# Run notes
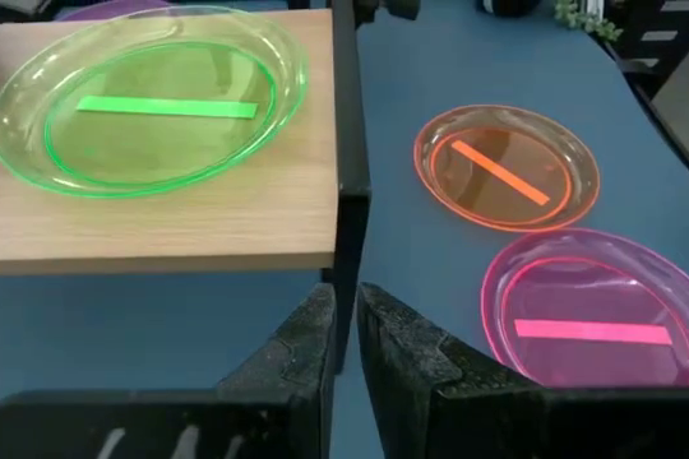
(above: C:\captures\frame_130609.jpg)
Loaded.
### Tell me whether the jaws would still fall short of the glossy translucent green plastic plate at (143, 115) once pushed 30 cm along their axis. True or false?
false

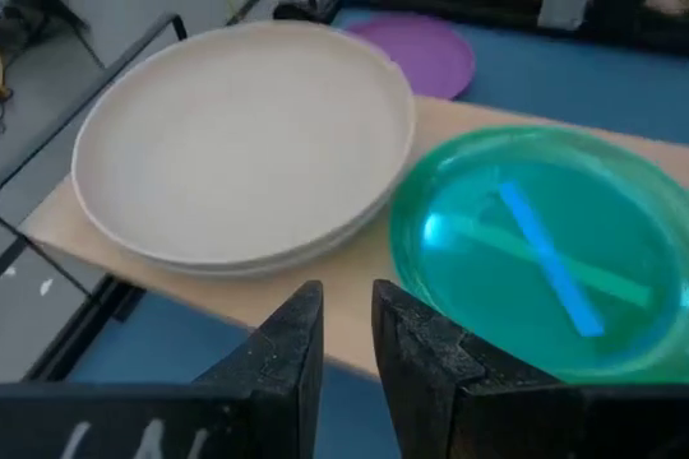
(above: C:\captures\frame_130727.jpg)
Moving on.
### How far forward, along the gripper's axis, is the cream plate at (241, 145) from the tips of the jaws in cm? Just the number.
17.7

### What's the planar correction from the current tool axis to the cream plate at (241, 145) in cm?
5.7 left; 1.7 up

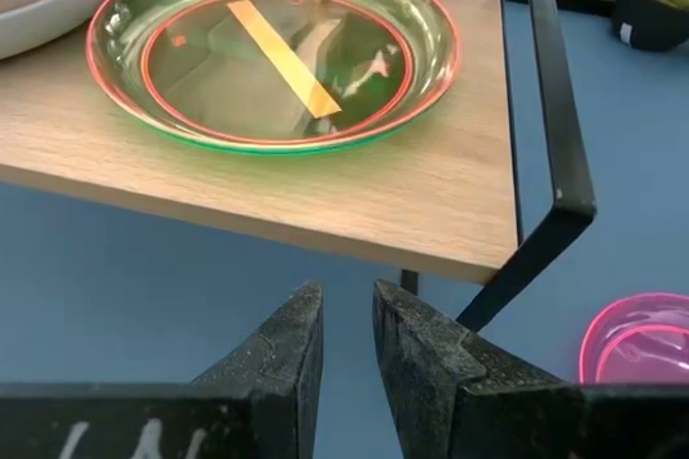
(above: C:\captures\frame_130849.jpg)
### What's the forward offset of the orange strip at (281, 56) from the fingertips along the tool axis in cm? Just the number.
10.4

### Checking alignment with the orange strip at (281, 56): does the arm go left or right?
left

